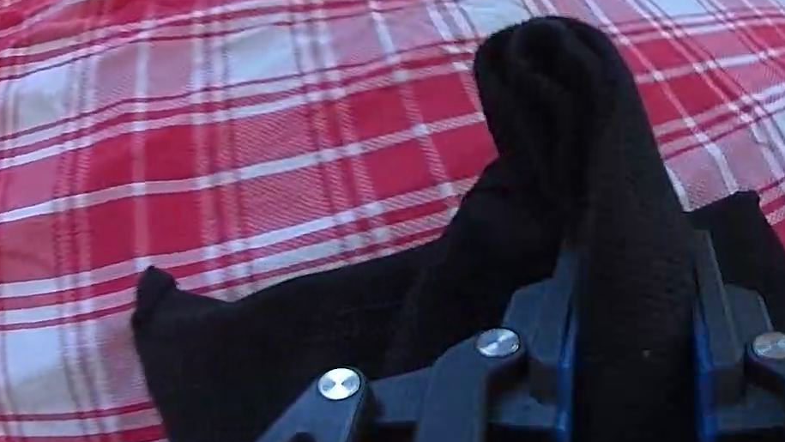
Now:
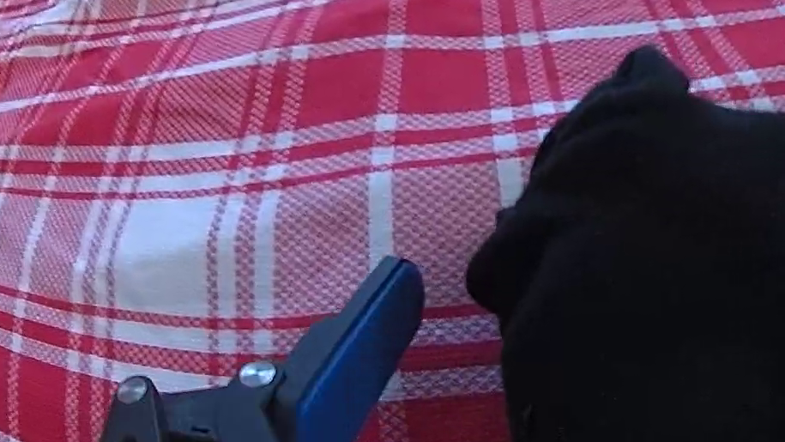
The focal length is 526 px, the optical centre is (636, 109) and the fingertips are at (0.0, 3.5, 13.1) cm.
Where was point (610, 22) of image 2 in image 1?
[283, 156]
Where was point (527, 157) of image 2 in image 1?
[229, 290]
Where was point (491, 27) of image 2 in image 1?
[201, 167]
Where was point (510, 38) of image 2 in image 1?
[214, 177]
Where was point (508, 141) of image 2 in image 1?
[216, 275]
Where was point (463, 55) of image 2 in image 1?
[184, 197]
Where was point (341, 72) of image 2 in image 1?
[109, 220]
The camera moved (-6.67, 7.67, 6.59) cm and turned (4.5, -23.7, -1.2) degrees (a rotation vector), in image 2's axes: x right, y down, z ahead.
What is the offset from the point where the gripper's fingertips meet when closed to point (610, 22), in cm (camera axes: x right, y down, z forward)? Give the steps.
In image 1: (283, 156)
Lens distortion: significant, but it mostly cancels in the depth
Without the rotation = (283, 156) rotated by (-4.5, 23.7, 1.2) degrees = (539, 184)
Parallax in y = 184 − 22 = 162 px
Pixels from centre = 184 − 109 = 75 px
Depth = (focal length × move down − pixels from centre × move ahead) ÷ parallax = (526 × 7.67 − 75 × 6.59) ÷ 162 = (4034.42 − 494.25) ÷ 162 = 3540.17 ÷ 162 = 21.9 cm
Right of the camera = (x − centre x) × depth ÷ focal length = (610 − 636) × 21.9 ÷ 526 = -1.1 cm
Down from the camera = (y − centre y) × depth ÷ focal length = (22 − 109) × 21.9 ÷ 526 = -3.6 cm
Offset = (right, down, depth) − fingertips = (-1.1, -3.6, 21.9) − (0.0, 3.5, 13.1) = (-1.1, -7.1, 8.8) cm
Between the fingers? no
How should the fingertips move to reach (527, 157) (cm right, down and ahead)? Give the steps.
In image 1: (229, 290)
Lens distortion: too large to triangulate
Estimated depth ≈ 15.7 cm
Right of the camera = (x − centre x) × depth ÷ focal length = (527 − 636) × 15.7 ÷ 526 = -3.3 cm
Down from the camera = (y − centre y) × depth ÷ focal length = (157 − 109) × 15.7 ÷ 526 = 1.4 cm
Offset = (right, down, depth) − fingertips = (-3.3, 1.4, 15.7) − (0.0, 3.5, 13.1) = (-3.3, -2.1, 2.6) cm
Between the fingers? no
